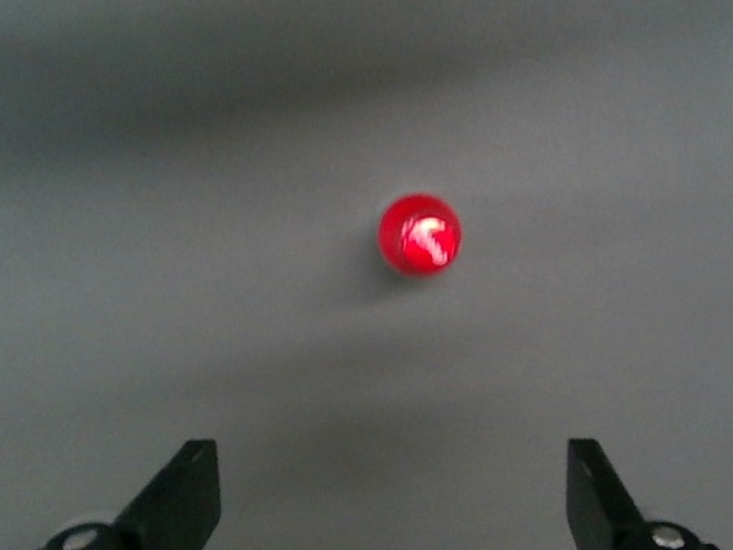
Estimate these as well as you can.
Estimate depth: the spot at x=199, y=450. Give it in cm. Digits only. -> 14.0
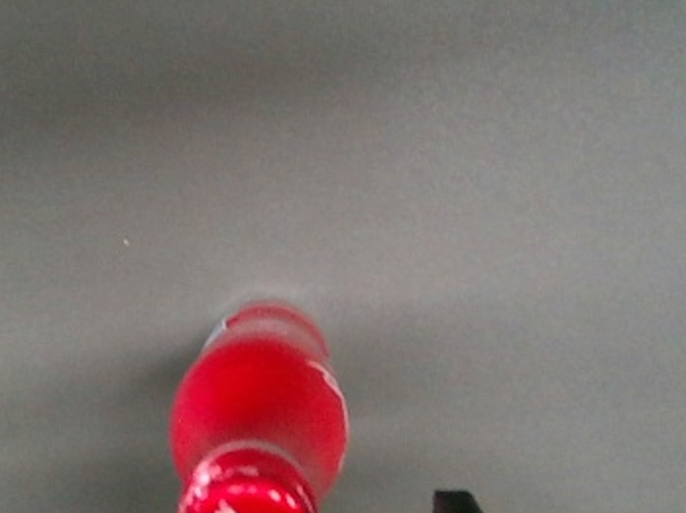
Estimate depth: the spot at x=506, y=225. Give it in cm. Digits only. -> 32.4
